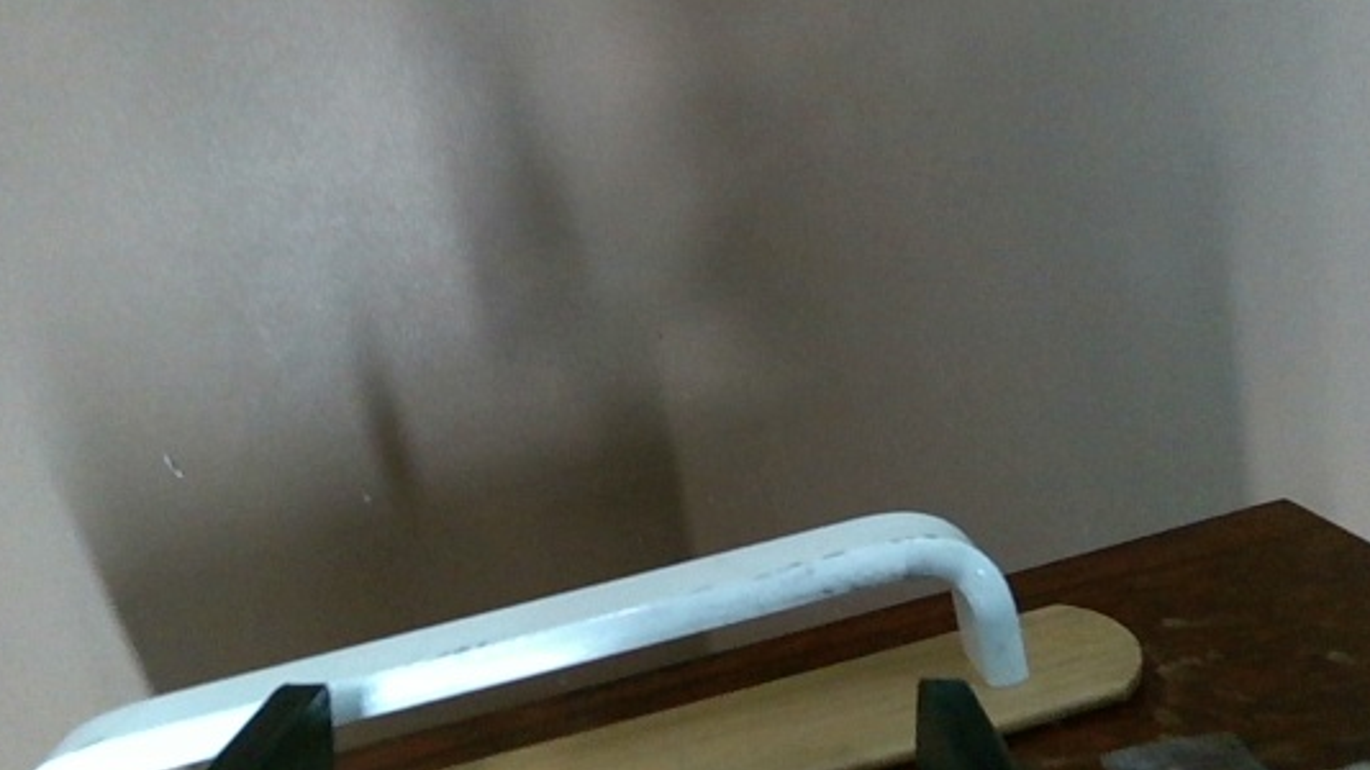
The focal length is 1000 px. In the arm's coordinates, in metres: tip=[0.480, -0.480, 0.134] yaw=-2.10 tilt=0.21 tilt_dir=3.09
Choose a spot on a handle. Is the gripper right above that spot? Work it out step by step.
Handle: pixel (152, 737)
Going straight down, the gripper lands at: (607, 413)
Offset right in the image ≈ -0.075 m
Offset up in the image ≈ 0.003 m
Image right, in the arm's axes = (cos(yaw), sin(yaw)) = (cos(-2.10), sin(-2.10)) = (-0.505, -0.863)
Image up, in the arm's axes = (-sin(yaw), cos(yaw)) = (0.863, -0.505)
Move = offset right * image right + offset up * image up = -0.075 * (-0.505, -0.863) + 0.003 * (0.863, -0.505) = (0.040, 0.063) m
Target = tip + move = (0.480, -0.480) + (0.040, 0.063) = (0.520, -0.417) m
Length of the move = sqrt(0.040^2 + 0.063^2) = 0.075 m
Lined up (within 0.02 m)? 0.075 >= 0.02, so no
